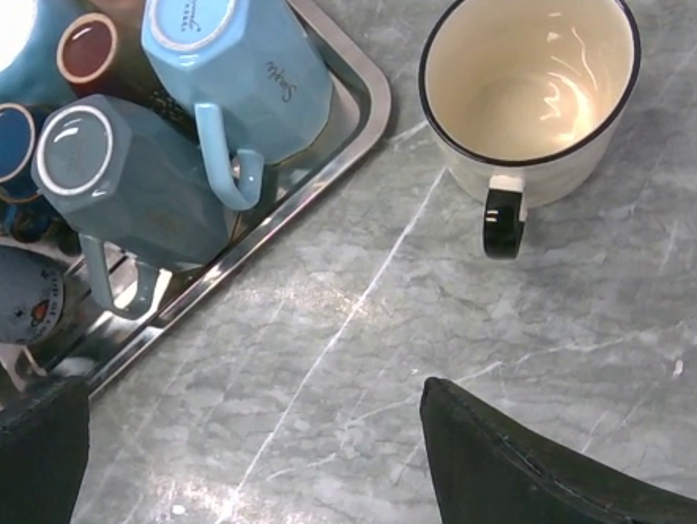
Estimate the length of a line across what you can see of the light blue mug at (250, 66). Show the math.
Actual span ~ 8.0 cm
Edges: (179, 102), (308, 39)
Span in pixels = sqrt((308 - 179)**2 + (102 - 39)**2) = 144 px
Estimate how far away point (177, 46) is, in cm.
29.8
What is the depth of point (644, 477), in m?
0.304
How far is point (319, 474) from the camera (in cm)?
36.3
